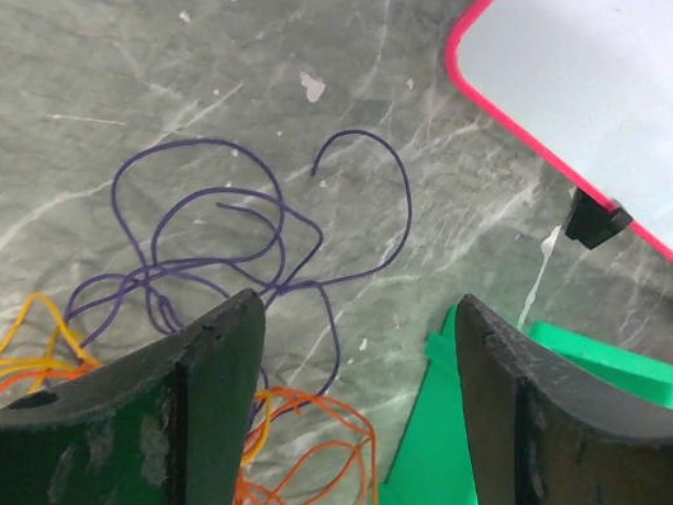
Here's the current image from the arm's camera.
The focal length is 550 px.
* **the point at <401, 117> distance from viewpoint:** 28.2 centimetres
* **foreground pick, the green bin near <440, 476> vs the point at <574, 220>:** the green bin near <440, 476>
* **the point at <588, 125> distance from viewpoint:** 28.1 centimetres
